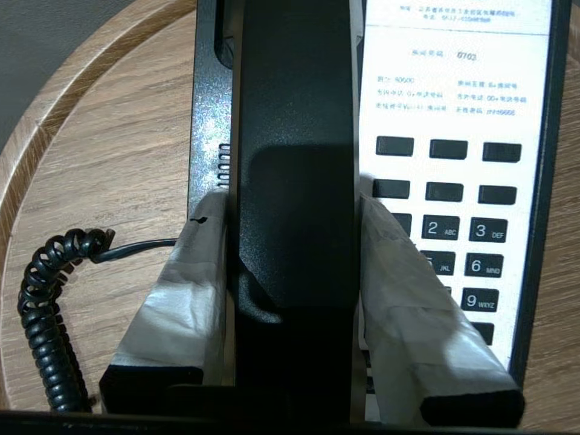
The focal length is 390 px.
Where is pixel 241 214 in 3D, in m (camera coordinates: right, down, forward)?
(-0.012, -0.001, 0.095)

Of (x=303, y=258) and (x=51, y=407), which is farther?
(x=51, y=407)

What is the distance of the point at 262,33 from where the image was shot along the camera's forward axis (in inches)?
3.95

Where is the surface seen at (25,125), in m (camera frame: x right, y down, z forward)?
(-0.145, -0.051, 0.199)

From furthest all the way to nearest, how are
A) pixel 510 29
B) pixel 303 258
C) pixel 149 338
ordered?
pixel 510 29, pixel 303 258, pixel 149 338

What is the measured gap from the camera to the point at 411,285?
0.248 ft

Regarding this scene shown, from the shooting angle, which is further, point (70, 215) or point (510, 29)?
point (70, 215)

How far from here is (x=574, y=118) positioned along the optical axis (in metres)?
0.228

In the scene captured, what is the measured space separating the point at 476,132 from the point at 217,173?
11.0 cm

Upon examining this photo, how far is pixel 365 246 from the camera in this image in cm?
9.3

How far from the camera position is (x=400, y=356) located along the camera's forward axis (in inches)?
2.52

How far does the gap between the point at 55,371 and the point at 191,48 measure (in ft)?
0.616

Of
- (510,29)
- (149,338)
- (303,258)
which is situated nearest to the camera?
(149,338)

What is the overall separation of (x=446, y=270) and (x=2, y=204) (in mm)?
226

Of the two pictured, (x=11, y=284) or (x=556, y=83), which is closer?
(x=556, y=83)

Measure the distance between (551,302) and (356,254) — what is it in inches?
7.50

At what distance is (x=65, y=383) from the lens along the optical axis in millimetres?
189

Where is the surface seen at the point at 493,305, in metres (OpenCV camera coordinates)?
(0.087, 0.038, 0.175)

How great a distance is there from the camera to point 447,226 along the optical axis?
0.170 m

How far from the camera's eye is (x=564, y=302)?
0.755 ft

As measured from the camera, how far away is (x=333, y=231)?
0.095 m

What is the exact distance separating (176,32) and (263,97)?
148mm

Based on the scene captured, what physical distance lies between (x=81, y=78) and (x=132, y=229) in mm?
88
